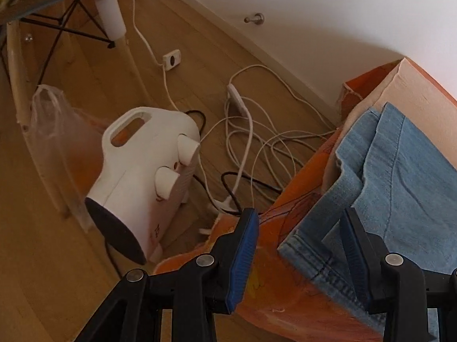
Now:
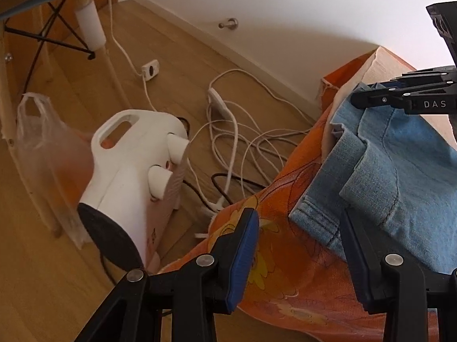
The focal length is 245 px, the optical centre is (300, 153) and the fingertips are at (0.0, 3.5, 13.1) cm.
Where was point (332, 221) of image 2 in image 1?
[319, 257]
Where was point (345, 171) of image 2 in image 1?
[341, 213]
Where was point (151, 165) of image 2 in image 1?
[160, 166]
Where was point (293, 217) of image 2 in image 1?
[281, 251]
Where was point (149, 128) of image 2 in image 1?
[160, 130]
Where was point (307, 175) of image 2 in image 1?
[303, 206]
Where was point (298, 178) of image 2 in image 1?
[293, 208]
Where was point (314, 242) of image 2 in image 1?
[300, 275]
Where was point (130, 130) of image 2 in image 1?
[143, 128]
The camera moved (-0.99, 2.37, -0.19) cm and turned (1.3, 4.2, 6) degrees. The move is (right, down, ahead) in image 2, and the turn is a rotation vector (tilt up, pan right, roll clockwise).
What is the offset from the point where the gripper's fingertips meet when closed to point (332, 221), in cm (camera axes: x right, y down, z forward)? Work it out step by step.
In image 1: (319, 257)
Lens distortion: too large to triangulate
Depth by eye ≈ 13.4 cm
Right of the camera ≈ 1.8 cm
Down from the camera ≈ 3.9 cm
Offset = (right, down, depth) − fingertips = (1.8, 3.9, 13.4) − (0.0, 3.5, 13.1) = (1.8, 0.4, 0.3) cm
Would the fingertips close on that exact spot? yes
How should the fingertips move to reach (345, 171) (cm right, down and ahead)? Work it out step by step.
In image 1: (341, 213)
Lens distortion: small
Without the rotation = (341, 213) rotated by (-1.3, -4.2, -6) degrees = (329, 215)
Parallax in y = 215 − 171 = 44 px
Pixels from centre = 215 − 153 = 62 px
Depth = (focal length × move down − pixels from centre × move ahead) ÷ parallax = (245 × 2.37 − 62 × (-0.19)) ÷ 44 = (580.65 − (-11.78)) ÷ 44 = 592.43 ÷ 44 = 13.5 cm
Right of the camera = (x − centre x) × depth ÷ focal length = (345 − 300) × 13.5 ÷ 245 = 2.5 cm
Down from the camera = (y − centre y) × depth ÷ focal length = (171 − 153) × 13.5 ÷ 245 = 1.0 cm
Offset = (right, down, depth) − fingertips = (2.5, 1.0, 13.5) − (0.0, 3.5, 13.1) = (2.5, -2.5, 0.4) cm
Would the fingertips close on that exact spot? no
